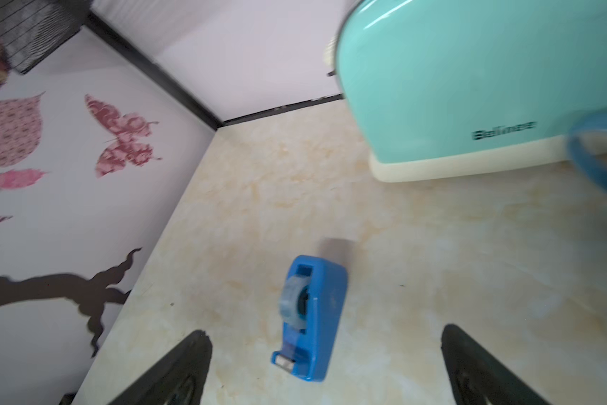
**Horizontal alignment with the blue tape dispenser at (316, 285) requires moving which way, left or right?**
left

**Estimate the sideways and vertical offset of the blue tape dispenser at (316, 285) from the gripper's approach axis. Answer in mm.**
12 left; 98 down

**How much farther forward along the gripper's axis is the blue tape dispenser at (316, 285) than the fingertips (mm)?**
131

